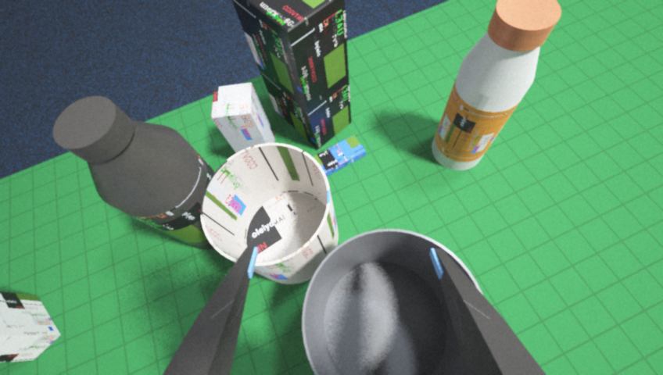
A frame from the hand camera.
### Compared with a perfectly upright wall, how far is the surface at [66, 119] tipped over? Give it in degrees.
90

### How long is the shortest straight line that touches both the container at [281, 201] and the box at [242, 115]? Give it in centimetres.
3.7

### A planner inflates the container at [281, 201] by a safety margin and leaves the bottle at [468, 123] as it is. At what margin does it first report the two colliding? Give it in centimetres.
10.2

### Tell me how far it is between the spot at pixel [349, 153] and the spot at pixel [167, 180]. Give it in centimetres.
15.0

